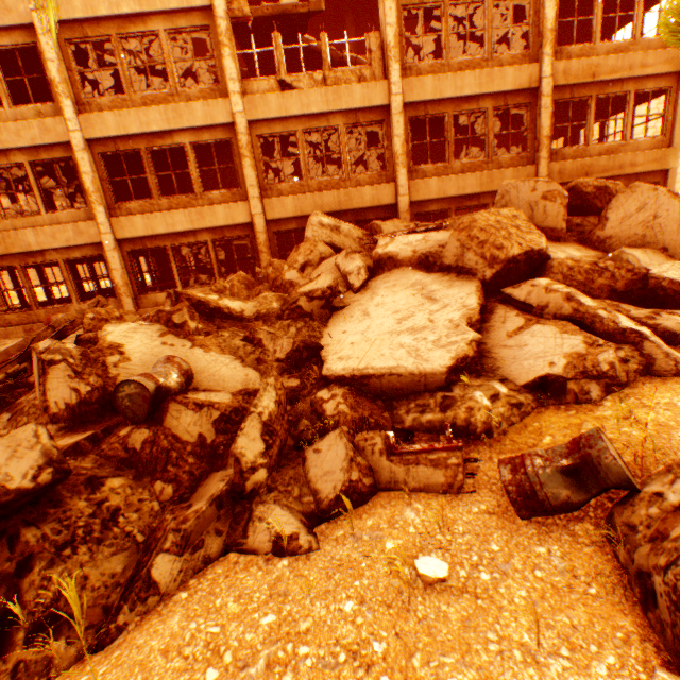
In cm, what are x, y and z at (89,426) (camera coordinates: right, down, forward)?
(-321, 111, 437)

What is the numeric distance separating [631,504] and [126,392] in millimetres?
4959

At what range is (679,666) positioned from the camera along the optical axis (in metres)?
1.85

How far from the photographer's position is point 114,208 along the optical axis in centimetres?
1123

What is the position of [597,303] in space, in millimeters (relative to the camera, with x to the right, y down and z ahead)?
(3688, -525, 4867)

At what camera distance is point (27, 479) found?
257 cm

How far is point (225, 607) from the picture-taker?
248 cm

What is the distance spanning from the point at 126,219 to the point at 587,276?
1281 centimetres

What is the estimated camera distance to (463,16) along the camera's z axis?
1235 cm

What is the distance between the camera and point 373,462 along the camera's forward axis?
12.3 ft

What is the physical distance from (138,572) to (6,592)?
85 cm

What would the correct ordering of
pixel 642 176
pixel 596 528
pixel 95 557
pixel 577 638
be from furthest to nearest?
pixel 642 176, pixel 95 557, pixel 596 528, pixel 577 638

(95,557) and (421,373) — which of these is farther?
(421,373)

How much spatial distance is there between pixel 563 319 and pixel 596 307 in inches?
16.2

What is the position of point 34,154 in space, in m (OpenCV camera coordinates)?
(-9.55, -5.80, 10.63)

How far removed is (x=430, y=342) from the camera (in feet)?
16.2

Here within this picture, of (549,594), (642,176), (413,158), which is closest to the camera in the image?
(549,594)

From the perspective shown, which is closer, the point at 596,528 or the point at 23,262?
the point at 596,528

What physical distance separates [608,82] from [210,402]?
1597 cm

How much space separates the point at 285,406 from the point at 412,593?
7.96 feet

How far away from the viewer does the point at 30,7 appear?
9.52 m

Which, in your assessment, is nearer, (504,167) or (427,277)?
(427,277)

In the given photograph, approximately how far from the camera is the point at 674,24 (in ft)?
28.5
